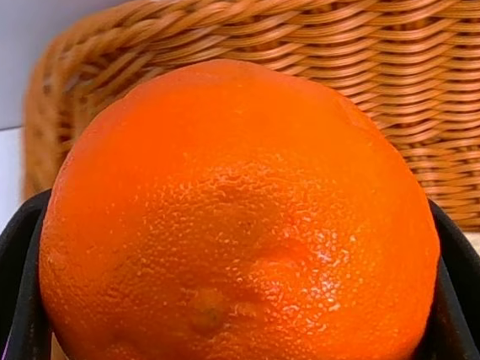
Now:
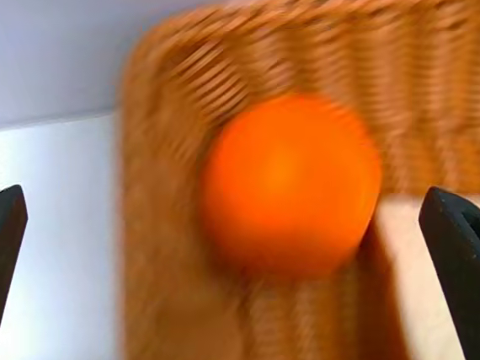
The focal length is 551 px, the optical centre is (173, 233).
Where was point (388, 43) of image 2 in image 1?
[354, 38]
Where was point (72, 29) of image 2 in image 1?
out of view
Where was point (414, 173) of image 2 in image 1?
hidden
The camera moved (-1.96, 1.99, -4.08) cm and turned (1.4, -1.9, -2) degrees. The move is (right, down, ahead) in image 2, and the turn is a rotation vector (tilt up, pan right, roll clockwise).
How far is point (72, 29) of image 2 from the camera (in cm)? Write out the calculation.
In image 1: out of view, so can't triangulate
Depth ≈ 25.1 cm
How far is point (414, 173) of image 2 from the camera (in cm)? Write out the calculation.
In image 1: hidden, so can't triangulate
Depth ≈ 27.3 cm
